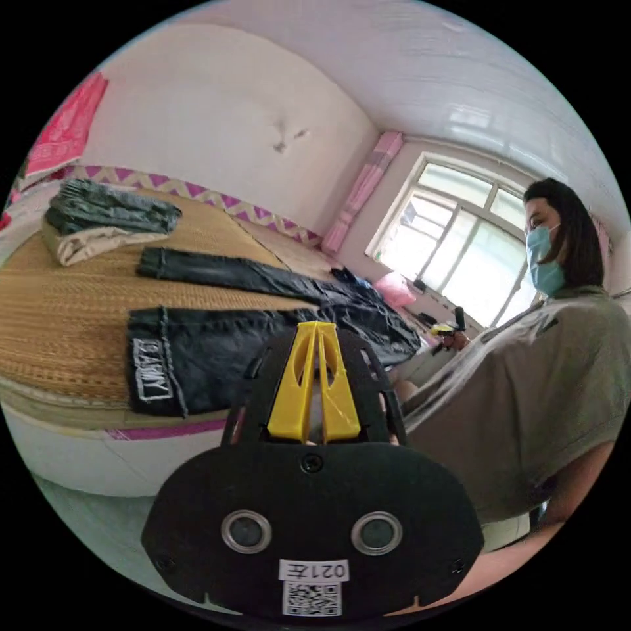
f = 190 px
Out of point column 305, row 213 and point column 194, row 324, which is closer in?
Point column 194, row 324.
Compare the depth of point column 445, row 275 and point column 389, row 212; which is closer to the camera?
Point column 445, row 275.
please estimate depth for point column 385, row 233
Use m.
2.30 m.
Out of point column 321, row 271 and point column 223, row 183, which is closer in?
Point column 321, row 271.
